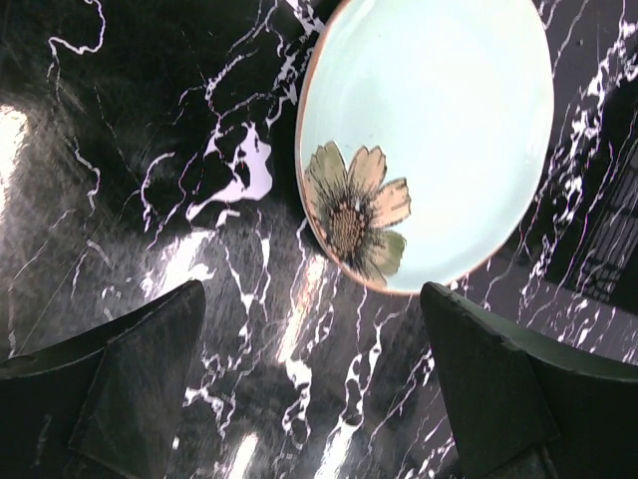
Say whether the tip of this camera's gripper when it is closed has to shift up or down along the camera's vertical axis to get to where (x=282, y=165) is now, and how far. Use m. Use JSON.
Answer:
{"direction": "up", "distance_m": 0.062}

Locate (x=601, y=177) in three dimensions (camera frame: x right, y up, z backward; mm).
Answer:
(267, 63, -365)

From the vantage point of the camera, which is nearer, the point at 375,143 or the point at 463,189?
the point at 375,143

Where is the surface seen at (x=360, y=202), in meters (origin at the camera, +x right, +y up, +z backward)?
(0.024, 0.025, -0.233)

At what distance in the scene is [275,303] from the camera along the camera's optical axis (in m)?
0.24

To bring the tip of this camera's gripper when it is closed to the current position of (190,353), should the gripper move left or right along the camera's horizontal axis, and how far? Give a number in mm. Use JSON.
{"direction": "left", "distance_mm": 43}

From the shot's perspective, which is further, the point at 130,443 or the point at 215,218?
the point at 215,218

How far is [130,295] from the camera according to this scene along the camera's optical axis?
19.7 cm

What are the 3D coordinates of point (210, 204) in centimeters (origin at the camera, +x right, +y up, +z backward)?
(-5.7, 2.0, -20.2)

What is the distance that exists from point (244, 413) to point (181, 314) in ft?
0.52

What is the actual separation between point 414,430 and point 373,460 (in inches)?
1.78

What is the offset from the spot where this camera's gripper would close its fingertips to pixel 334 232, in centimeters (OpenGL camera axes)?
(1.0, 2.6, -7.2)

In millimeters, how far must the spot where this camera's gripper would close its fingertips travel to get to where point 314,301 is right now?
104

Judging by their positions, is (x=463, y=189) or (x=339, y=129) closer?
(x=339, y=129)

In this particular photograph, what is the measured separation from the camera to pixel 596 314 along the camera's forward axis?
17.52 inches

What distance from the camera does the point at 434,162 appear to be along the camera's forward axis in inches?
9.95

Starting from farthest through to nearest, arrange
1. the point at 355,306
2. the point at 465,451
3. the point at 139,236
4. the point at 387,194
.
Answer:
the point at 355,306 > the point at 387,194 > the point at 139,236 > the point at 465,451

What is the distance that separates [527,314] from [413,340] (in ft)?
0.48

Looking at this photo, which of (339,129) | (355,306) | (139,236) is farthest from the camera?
(355,306)

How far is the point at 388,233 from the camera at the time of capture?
25.0 centimetres

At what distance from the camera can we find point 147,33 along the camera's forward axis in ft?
0.55

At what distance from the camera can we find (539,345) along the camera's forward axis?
86mm

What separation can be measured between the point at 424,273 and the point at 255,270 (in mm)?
115

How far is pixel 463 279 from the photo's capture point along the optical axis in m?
0.31

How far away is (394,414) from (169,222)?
0.804 feet

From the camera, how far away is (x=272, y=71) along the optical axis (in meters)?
0.20

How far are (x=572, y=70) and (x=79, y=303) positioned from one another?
0.37m
